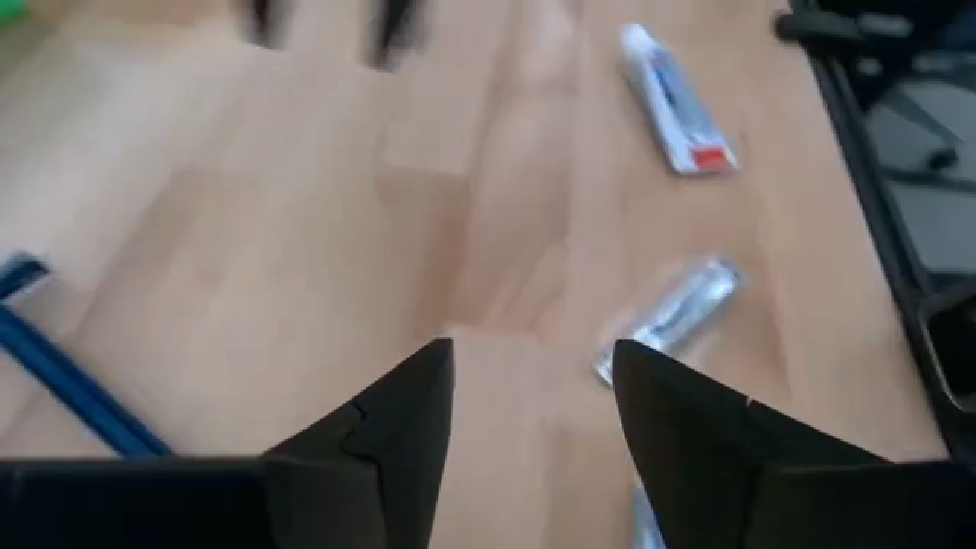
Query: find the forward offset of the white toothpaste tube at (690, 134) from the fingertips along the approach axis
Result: Around 6.8 inches
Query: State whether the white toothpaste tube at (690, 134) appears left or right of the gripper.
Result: Right
